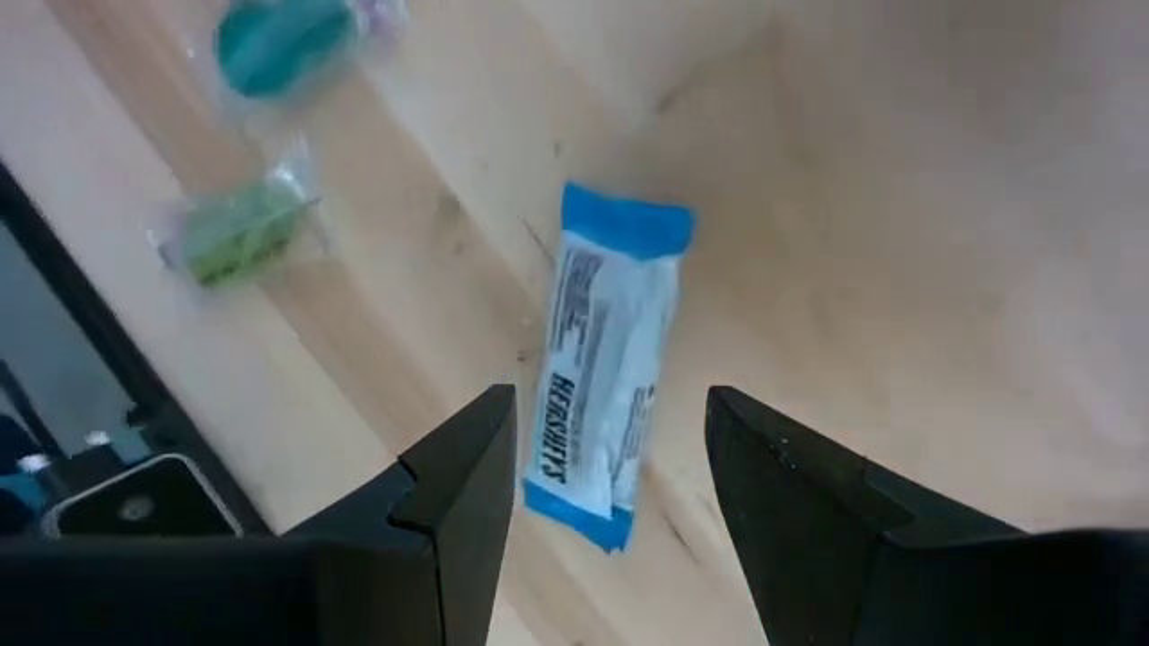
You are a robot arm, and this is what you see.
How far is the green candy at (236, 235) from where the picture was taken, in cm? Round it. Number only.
18
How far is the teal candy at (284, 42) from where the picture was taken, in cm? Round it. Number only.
16
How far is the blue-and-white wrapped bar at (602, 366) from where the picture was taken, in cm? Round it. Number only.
14
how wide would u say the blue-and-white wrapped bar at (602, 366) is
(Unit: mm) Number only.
29
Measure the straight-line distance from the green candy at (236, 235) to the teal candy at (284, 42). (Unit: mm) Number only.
61
